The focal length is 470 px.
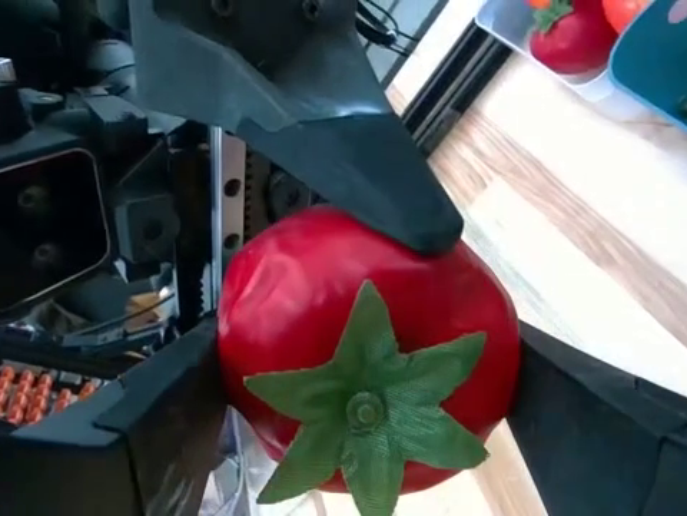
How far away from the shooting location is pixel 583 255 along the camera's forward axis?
1.185ft

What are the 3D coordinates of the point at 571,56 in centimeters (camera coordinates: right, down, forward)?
(18.0, -16.0, 37.9)

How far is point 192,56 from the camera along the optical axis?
101 millimetres

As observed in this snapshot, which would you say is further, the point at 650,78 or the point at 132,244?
the point at 650,78

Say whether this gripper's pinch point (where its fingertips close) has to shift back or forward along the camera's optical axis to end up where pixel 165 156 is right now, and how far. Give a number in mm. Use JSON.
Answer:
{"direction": "forward", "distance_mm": 33}

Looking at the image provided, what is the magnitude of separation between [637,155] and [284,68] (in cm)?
33.3

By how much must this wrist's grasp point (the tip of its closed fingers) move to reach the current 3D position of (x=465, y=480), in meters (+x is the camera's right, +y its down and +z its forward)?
(0.092, 0.157, 0.262)

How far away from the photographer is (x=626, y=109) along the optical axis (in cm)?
37.4

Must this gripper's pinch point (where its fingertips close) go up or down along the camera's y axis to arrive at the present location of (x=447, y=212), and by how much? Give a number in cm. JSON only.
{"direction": "up", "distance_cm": 2.8}

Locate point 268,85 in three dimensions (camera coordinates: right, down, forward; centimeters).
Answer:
(-1.6, -3.7, 9.9)

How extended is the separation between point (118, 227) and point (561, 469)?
13.5 cm

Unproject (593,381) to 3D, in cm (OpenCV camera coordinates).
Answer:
(3.9, 2.0, 7.6)

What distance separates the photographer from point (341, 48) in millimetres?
120

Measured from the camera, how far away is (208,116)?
0.11 meters

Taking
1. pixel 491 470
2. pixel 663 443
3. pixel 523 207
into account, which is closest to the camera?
pixel 663 443

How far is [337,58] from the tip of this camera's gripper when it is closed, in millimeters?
70

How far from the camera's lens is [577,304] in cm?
35.1

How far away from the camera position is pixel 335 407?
8.4 centimetres

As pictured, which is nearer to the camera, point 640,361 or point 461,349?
point 461,349

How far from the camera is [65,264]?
0.14m

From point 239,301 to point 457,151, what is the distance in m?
0.46

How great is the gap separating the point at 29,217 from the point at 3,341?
20.73 inches

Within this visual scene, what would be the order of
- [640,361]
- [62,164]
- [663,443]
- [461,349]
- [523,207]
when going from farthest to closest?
[523,207] > [640,361] > [62,164] > [461,349] > [663,443]

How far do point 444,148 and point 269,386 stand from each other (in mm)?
488

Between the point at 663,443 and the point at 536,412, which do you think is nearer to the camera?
the point at 663,443

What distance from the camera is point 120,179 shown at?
14.0 cm
